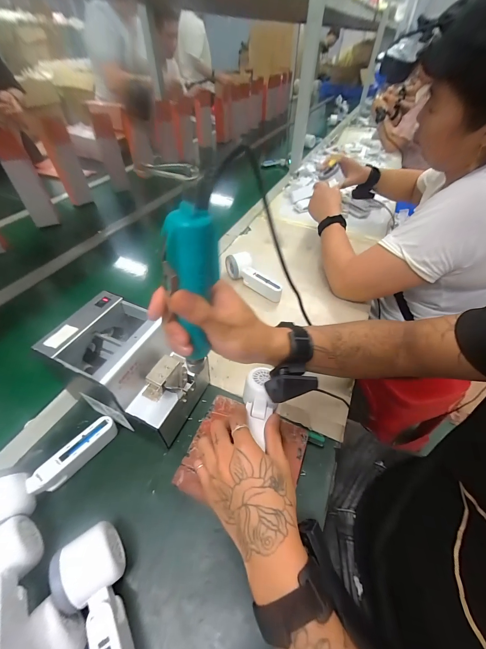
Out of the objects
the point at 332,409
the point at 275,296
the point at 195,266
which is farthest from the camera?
the point at 275,296

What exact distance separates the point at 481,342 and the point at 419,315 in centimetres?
36.6

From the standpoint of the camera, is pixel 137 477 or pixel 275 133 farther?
pixel 275 133

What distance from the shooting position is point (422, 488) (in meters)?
0.325

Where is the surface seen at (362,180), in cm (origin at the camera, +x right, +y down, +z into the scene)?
(34.6, -41.6, 75.3)

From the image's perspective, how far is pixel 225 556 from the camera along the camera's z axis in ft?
1.010

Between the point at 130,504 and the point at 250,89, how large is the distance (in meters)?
2.336

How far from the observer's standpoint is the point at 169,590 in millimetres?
285

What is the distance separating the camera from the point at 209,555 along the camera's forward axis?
307 millimetres

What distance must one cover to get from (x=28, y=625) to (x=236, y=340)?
31.8 cm

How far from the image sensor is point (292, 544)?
0.238 metres

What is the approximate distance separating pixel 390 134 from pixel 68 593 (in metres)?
1.948

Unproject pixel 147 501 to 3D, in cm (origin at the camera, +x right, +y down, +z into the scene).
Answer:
(-12.3, 22.7, 33.4)

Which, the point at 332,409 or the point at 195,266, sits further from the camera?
the point at 332,409

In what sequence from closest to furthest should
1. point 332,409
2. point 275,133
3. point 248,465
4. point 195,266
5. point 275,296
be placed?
point 195,266
point 248,465
point 332,409
point 275,296
point 275,133

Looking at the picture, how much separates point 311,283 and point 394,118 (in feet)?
5.189

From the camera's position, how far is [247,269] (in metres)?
0.602

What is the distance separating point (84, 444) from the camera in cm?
34.6

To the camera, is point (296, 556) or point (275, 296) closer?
point (296, 556)

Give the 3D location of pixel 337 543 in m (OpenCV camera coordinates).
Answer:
(0.153, 0.356, 0.423)

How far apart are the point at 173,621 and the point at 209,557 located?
0.195ft

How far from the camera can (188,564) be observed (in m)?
0.300

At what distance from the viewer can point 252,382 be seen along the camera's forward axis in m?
0.388
